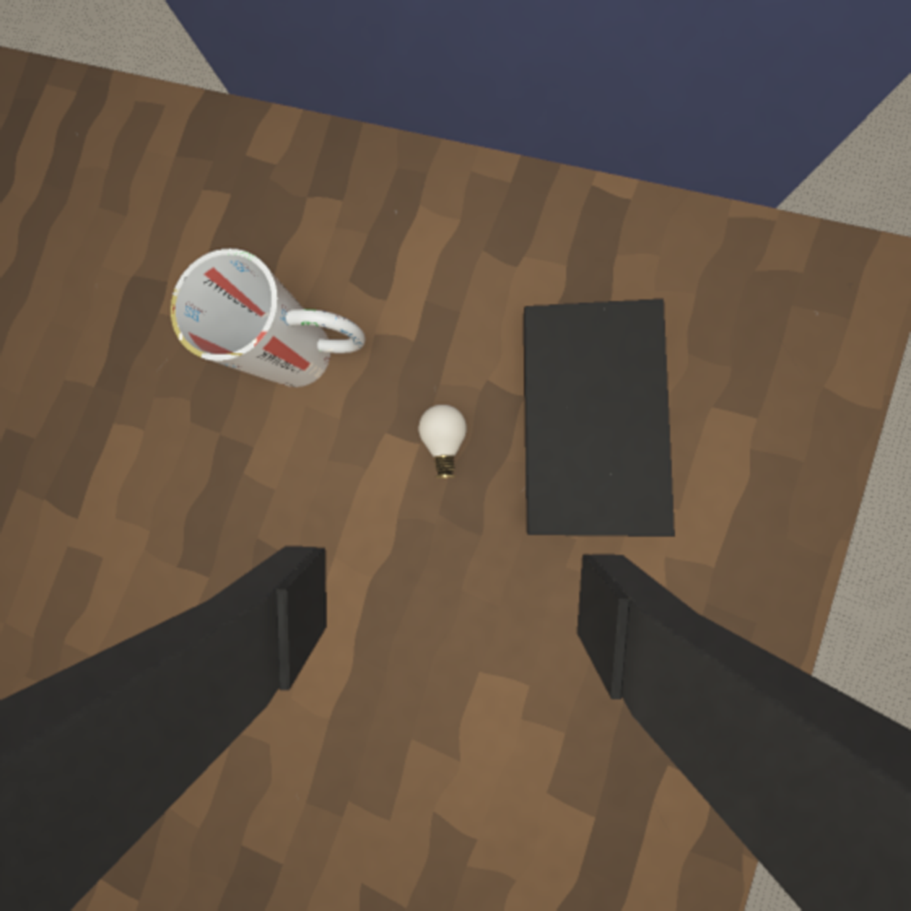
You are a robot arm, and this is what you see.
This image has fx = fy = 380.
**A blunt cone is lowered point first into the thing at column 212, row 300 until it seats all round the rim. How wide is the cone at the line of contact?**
68 mm.

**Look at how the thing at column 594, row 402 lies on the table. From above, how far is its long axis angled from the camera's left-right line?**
90 deg.

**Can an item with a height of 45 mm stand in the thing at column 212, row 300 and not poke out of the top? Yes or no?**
Yes.

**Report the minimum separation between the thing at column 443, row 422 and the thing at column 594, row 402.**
46 mm.

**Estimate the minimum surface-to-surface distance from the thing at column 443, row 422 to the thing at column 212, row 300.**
70 mm.

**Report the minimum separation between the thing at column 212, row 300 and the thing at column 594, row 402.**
122 mm.

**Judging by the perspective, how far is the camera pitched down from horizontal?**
82 deg.

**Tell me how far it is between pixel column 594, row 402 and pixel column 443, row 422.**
114 mm.

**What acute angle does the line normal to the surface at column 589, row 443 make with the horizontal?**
90 deg.

